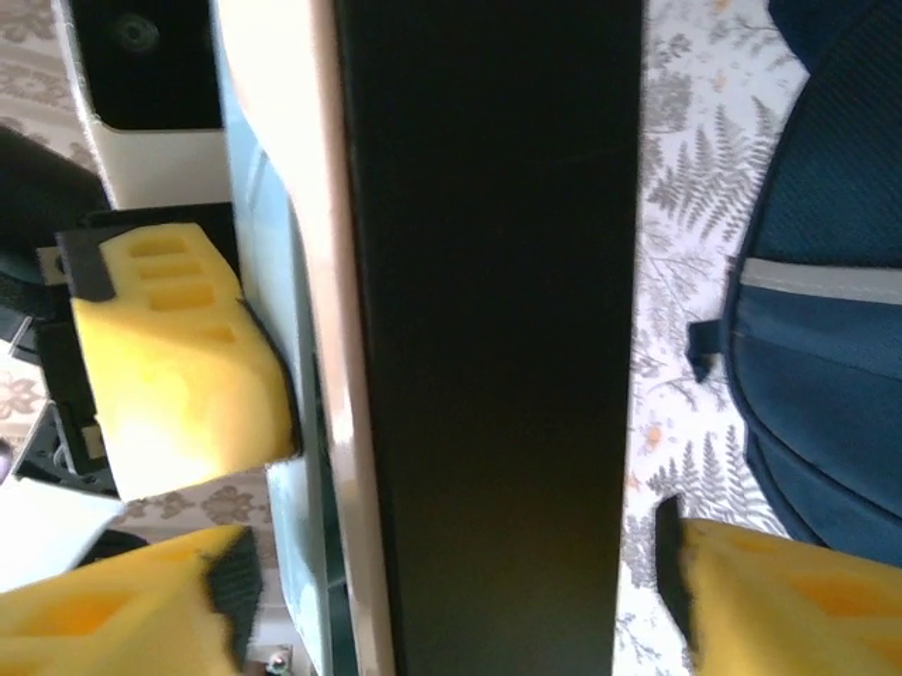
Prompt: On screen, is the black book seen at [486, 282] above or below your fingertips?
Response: above

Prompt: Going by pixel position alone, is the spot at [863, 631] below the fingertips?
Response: yes

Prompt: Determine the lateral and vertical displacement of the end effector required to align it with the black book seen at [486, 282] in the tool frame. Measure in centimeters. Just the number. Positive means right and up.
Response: (+0.2, +5.5)

